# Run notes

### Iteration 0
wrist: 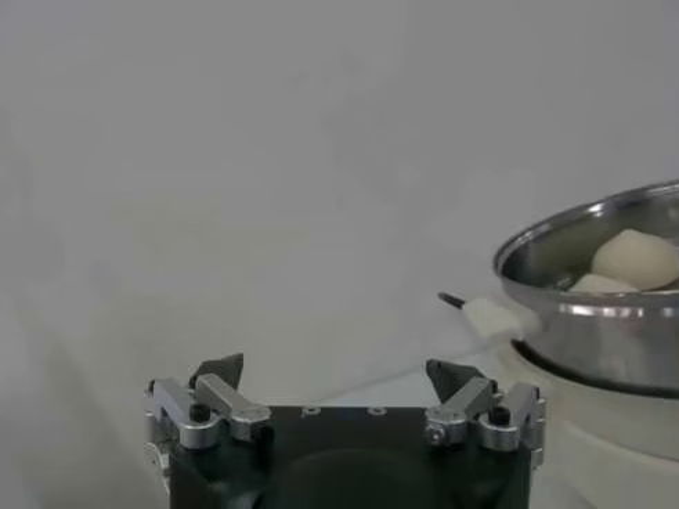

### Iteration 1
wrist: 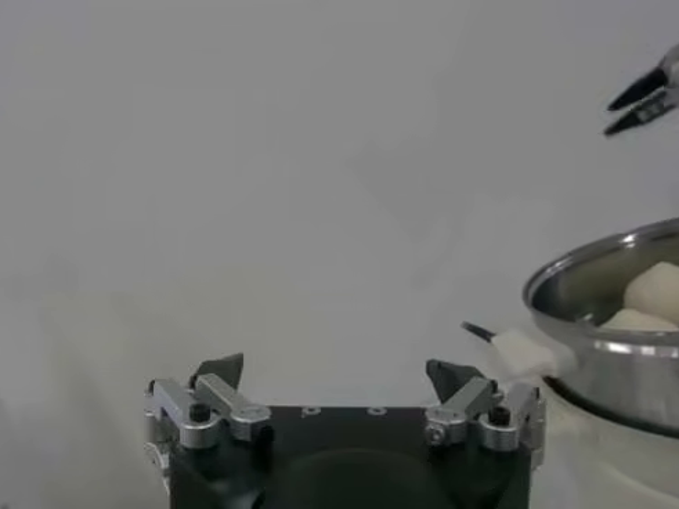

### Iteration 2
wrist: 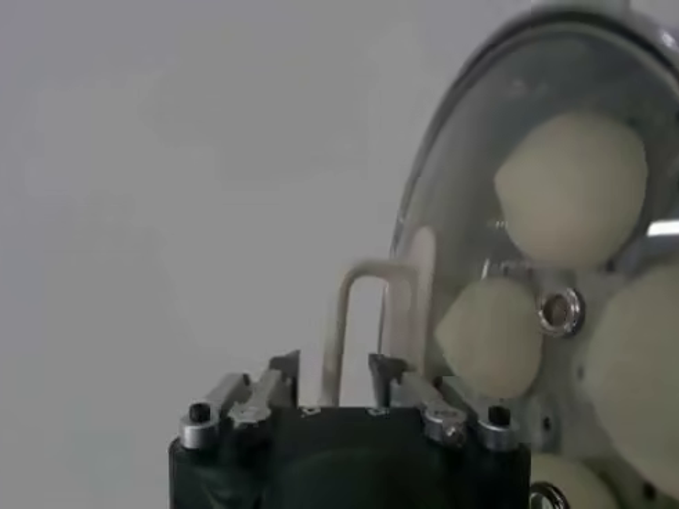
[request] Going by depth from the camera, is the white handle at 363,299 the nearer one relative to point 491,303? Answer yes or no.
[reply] No
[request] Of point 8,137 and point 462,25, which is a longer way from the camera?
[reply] Point 462,25
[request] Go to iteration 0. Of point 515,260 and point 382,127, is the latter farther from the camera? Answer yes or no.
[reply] Yes
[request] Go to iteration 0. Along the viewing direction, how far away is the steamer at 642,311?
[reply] 30.7 centimeters
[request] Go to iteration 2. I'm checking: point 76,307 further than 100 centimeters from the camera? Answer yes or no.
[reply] No
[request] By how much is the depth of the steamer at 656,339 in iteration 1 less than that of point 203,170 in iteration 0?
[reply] 34.1 centimeters
